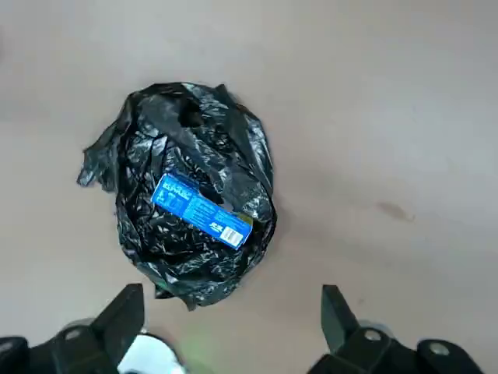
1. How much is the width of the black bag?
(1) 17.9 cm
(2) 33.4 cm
2
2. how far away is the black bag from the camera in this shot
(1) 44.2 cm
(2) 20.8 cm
1
